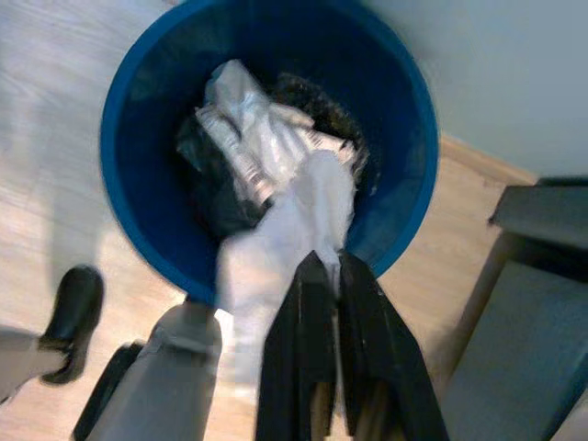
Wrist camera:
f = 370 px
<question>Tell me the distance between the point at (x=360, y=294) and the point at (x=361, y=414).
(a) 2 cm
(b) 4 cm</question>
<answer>(a)</answer>
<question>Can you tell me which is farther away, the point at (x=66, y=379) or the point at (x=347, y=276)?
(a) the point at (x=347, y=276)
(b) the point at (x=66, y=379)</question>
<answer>(b)</answer>
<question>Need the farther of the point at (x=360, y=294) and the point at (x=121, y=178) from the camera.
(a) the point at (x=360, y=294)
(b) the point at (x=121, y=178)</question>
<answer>(b)</answer>
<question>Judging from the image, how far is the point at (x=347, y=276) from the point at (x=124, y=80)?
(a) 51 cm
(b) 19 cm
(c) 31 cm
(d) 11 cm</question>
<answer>(c)</answer>
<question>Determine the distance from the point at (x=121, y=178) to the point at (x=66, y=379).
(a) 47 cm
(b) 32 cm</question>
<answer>(a)</answer>
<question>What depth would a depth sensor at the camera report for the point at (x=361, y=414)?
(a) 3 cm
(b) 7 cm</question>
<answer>(b)</answer>
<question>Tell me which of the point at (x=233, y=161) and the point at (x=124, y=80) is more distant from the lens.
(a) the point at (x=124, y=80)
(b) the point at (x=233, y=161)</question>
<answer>(b)</answer>
